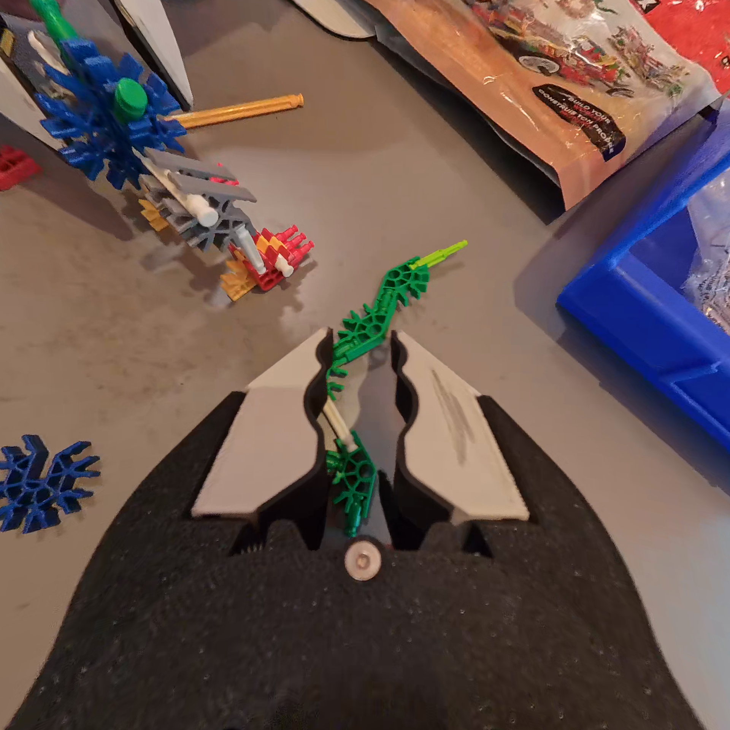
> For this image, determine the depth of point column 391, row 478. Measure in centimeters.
14.6 centimeters.
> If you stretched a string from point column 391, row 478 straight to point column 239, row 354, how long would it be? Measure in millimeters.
96 millimeters.
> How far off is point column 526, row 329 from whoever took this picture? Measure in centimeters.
17.8 centimeters.
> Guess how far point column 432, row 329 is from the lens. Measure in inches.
6.7 inches.
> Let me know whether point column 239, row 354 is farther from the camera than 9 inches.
No.
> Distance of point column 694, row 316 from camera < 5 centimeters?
No.
